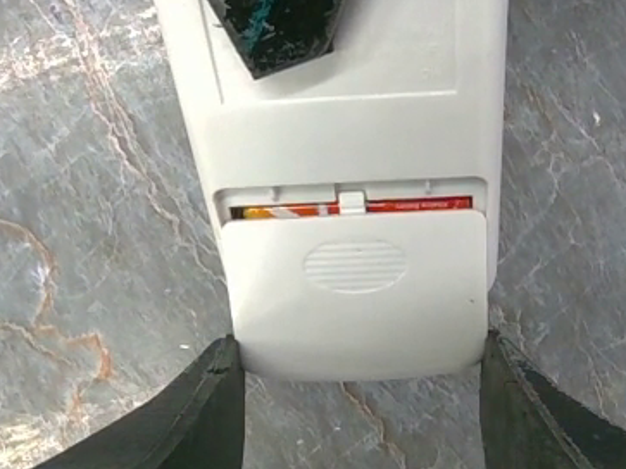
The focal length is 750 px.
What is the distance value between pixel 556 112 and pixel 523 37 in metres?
0.024

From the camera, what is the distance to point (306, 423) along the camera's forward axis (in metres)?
0.217

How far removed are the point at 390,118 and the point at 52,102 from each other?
0.125 m

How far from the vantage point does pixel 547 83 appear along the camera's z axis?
0.710ft

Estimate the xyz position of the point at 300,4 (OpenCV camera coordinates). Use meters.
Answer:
(-0.001, -0.032, 0.105)

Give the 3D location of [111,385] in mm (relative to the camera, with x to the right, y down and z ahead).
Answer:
(-57, 43, 214)

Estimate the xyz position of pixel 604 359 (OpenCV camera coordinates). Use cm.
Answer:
(8.9, 3.8, 22.0)

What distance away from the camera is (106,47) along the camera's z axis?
8.31 inches

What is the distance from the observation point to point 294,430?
0.712 feet

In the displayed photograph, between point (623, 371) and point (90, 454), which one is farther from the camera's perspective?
point (623, 371)

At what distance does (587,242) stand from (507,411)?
0.409ft

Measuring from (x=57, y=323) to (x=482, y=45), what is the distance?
0.489ft

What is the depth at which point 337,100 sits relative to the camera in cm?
11.9

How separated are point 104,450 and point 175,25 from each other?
0.062 meters

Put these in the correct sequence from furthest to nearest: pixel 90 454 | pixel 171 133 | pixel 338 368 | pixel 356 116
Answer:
pixel 171 133
pixel 338 368
pixel 356 116
pixel 90 454

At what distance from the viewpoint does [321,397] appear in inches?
8.54

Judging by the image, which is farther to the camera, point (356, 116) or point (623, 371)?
point (623, 371)

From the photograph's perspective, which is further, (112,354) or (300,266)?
(112,354)

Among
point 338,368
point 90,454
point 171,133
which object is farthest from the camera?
point 171,133

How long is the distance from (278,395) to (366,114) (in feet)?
0.388

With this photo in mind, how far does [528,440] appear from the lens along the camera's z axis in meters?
0.094

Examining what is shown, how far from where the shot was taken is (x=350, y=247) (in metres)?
0.134

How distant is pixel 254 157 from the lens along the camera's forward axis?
0.125 metres
